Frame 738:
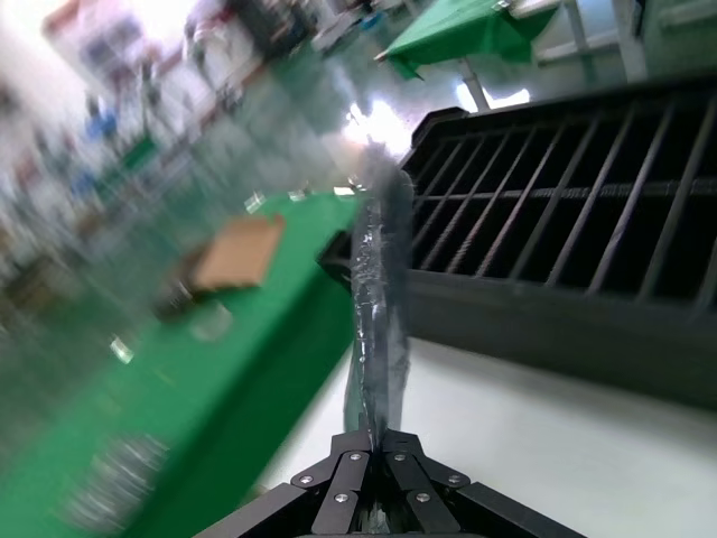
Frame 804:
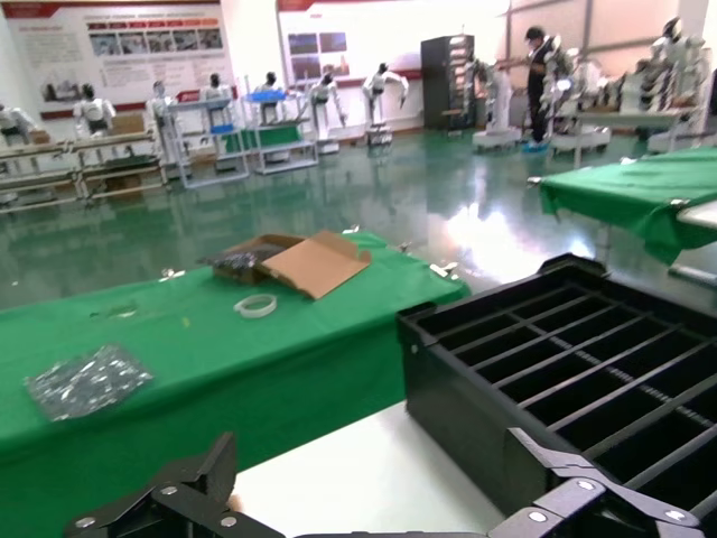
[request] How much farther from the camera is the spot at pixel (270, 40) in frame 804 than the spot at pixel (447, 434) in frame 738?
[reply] 635 cm
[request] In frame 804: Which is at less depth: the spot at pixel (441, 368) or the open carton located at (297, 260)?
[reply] the spot at pixel (441, 368)
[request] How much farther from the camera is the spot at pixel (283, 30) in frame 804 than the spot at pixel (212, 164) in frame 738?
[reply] 131 cm
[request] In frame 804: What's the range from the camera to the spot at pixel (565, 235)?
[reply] 305 cm
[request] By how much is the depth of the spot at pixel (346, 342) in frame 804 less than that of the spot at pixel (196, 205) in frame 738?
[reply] 379 cm
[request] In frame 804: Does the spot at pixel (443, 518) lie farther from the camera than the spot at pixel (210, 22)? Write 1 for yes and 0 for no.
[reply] 0
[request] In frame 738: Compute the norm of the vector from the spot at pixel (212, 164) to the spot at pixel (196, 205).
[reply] 107 cm
